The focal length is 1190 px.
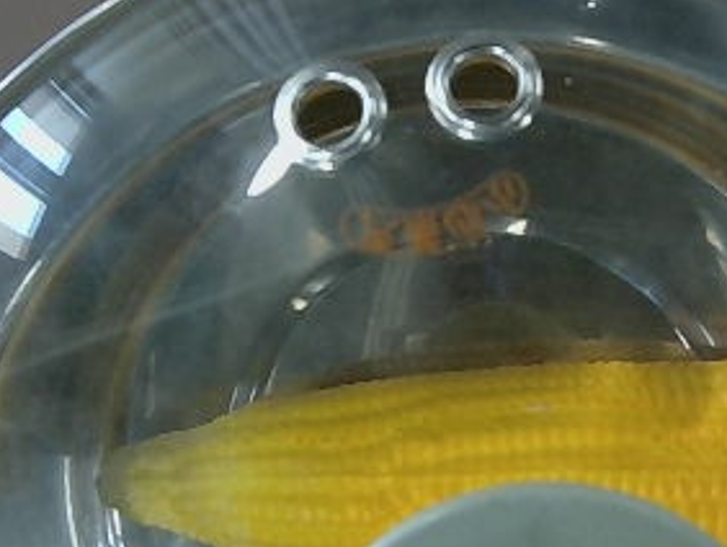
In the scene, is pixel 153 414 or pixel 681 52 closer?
pixel 681 52

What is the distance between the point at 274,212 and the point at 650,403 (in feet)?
0.293

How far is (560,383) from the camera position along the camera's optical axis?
25.7 cm

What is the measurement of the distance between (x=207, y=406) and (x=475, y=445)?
6.2 centimetres

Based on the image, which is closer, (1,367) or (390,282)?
(1,367)

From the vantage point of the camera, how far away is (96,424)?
25.4 centimetres

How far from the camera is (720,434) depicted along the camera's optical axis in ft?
0.805

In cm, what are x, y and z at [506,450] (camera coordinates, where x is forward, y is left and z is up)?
(25.1, -3.0, -3.7)

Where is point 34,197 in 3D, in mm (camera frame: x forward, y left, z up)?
(216, 58, 14)

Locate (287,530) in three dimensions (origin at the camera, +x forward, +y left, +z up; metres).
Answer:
(0.258, 0.016, -0.055)

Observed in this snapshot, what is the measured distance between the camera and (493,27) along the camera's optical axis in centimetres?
21.8

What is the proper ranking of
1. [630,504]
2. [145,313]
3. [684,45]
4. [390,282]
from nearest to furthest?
[630,504] → [684,45] → [145,313] → [390,282]

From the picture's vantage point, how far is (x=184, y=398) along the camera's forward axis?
26.7 centimetres

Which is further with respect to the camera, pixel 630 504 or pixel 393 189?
pixel 393 189

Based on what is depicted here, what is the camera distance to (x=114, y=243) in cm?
23.3

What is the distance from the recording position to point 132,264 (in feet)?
0.786

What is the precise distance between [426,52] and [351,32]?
0.015 metres

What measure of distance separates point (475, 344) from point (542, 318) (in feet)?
0.058

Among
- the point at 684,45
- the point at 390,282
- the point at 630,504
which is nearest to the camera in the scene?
the point at 630,504

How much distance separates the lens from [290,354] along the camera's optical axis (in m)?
0.278

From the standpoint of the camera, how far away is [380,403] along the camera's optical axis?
10.17 inches

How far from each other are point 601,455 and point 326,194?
0.079 meters

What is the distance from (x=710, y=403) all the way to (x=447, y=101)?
0.281 ft
